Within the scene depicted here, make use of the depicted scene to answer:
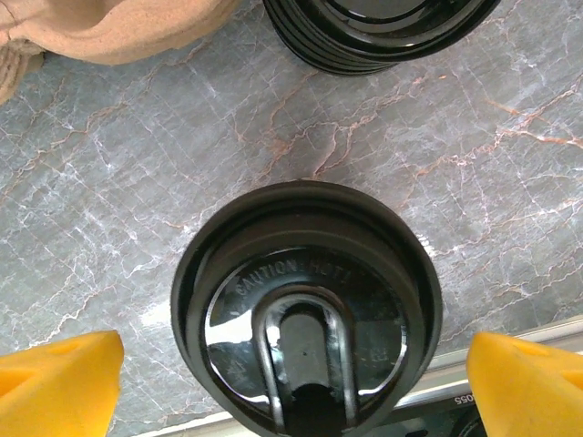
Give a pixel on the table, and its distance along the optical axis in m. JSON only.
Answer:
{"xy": [455, 164], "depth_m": 0.211}

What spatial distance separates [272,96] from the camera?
0.669 feet

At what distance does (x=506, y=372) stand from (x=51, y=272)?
0.26 m

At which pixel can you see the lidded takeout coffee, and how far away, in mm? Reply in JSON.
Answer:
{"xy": [305, 319], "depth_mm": 96}

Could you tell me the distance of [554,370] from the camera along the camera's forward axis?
6.9 cm

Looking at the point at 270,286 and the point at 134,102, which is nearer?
the point at 270,286

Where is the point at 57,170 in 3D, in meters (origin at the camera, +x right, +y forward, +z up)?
(-0.147, 0.219, 0.028)

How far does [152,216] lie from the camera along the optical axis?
8.83 inches

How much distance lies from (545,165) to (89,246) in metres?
0.29

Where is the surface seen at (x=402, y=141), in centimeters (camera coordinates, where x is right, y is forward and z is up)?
(6.3, 20.8, 4.3)

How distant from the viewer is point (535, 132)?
20.5 cm

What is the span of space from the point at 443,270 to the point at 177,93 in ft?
0.64

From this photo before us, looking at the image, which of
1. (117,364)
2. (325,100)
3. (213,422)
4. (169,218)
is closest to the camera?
(117,364)

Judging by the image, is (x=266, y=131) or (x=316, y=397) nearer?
(x=316, y=397)

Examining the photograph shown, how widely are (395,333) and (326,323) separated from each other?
0.02 metres

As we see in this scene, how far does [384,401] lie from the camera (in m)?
0.10

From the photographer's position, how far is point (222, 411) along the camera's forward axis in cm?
26.0

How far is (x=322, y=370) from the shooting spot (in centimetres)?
10.0

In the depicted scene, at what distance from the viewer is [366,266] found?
0.10m
